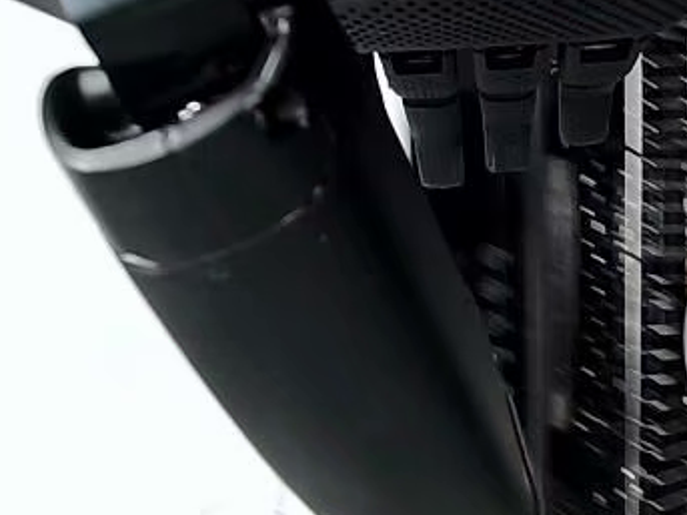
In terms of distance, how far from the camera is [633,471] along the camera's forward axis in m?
0.455

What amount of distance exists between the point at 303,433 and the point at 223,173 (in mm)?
32

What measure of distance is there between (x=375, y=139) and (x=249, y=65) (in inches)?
0.55

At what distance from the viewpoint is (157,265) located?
6.1cm

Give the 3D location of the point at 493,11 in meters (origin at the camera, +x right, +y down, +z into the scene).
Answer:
(0.019, -0.032, 0.076)

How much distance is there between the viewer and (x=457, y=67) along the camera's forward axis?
14.5 cm

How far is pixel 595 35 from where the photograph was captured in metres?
0.080

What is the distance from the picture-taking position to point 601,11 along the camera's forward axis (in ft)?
0.234

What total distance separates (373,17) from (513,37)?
0.020 metres

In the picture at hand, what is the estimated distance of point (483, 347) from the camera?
7.7cm

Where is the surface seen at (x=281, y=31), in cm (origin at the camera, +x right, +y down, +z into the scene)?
(-0.5, -2.0, 5.6)

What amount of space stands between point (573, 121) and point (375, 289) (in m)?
0.116

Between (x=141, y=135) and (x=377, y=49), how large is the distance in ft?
0.165

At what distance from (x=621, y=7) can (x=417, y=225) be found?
37mm

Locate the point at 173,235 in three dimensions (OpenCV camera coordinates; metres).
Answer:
(-0.015, -0.002, 0.058)

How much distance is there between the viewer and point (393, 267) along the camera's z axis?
64 mm

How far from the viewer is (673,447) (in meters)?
0.452

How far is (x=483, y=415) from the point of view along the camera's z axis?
0.077 m
